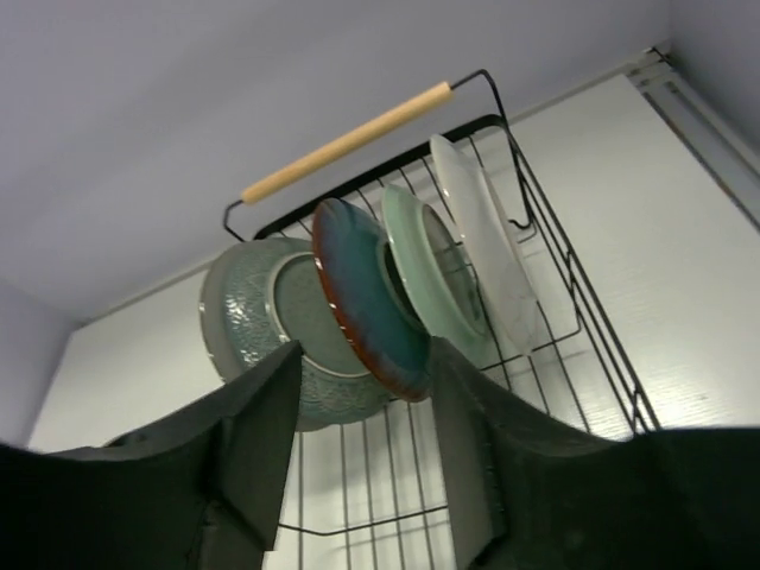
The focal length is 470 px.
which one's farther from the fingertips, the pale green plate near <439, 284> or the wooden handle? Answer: the wooden handle
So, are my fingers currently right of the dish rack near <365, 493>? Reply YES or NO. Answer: YES
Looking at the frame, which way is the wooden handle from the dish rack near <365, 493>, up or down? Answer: up
